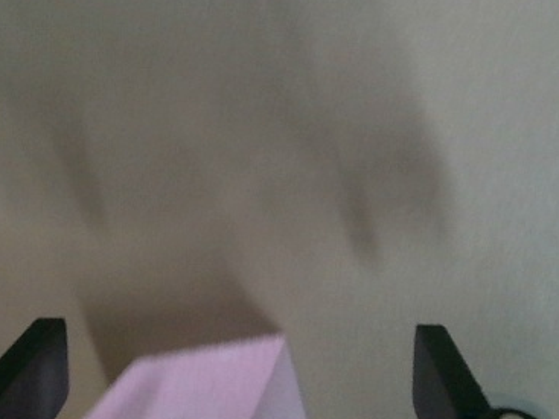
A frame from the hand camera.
Work out where to send the fingers, relative to themselves, to reach the pale pink block at (204, 418).

Left: 0.011 metres; down: 0.019 metres; forward: 0.000 metres

